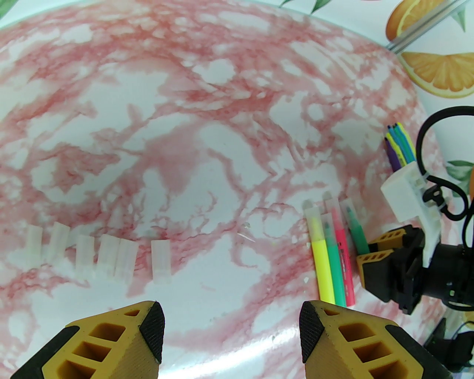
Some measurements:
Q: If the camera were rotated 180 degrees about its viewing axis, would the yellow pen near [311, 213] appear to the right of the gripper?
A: no
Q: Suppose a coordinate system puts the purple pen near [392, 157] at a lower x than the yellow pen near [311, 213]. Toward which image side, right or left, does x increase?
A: left
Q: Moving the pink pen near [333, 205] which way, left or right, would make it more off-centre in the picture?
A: right
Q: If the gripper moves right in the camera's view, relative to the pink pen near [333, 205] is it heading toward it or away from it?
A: toward it
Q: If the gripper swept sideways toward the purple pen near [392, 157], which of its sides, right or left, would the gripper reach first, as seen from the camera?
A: left
